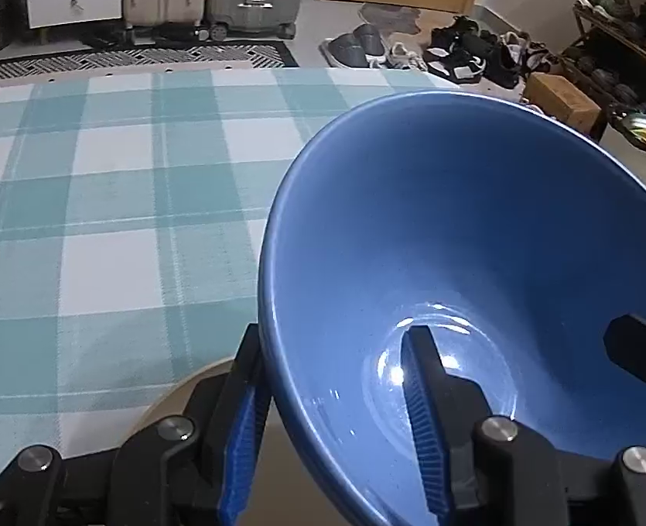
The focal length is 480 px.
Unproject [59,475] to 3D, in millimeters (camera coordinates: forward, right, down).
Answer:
(67, -45, 38)

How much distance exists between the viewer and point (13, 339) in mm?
335

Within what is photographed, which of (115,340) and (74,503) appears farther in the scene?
(115,340)

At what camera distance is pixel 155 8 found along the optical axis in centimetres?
168.5

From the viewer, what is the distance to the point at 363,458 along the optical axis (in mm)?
148

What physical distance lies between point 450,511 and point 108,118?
0.606m

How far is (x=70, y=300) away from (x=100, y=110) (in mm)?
304

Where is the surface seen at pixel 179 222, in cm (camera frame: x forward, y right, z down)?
(45.6, -14.3, -3.8)

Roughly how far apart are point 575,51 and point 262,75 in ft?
6.223

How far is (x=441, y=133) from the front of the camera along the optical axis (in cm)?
18.6

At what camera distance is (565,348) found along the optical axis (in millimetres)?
211

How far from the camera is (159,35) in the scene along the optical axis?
5.889 feet

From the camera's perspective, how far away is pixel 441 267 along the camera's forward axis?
21.1 cm

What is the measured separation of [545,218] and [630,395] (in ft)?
0.314

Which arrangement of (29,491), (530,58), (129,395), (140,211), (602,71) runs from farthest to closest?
(530,58) > (602,71) > (140,211) > (129,395) > (29,491)

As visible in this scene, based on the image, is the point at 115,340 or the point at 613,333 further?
the point at 115,340

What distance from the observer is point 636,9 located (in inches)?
60.79

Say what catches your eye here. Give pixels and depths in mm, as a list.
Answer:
- large blue bowl (497, 256): 216 mm
- table (40, 209): 431 mm
